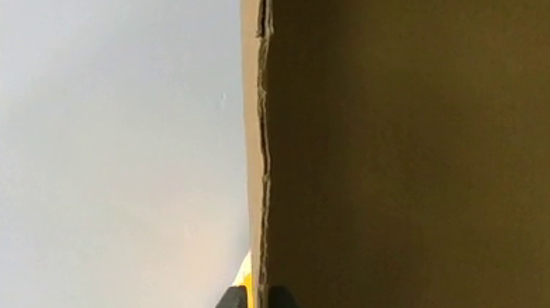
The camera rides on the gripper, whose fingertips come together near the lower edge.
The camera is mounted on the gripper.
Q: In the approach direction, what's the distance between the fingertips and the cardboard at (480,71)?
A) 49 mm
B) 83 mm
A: B
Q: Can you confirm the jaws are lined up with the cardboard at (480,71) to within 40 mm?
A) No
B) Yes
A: A
